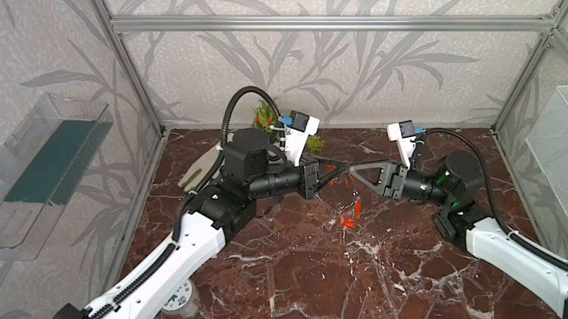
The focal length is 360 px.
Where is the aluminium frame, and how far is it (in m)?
(551, 26), 0.967 m
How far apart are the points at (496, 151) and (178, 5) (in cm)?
107.4
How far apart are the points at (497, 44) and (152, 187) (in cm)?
111.5
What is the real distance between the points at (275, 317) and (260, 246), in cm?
18.8
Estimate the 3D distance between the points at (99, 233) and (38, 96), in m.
0.385
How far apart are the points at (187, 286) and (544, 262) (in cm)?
68.8
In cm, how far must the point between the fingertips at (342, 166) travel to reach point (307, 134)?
10.5
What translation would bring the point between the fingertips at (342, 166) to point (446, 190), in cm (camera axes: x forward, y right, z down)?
-4.7, 17.9, 4.3
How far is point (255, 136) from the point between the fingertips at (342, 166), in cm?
19.5
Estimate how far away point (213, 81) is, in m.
1.145
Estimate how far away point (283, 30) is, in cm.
101.1
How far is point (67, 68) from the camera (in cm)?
83.6
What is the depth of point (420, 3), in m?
0.960
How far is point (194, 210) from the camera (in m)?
0.529
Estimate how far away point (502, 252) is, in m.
0.547
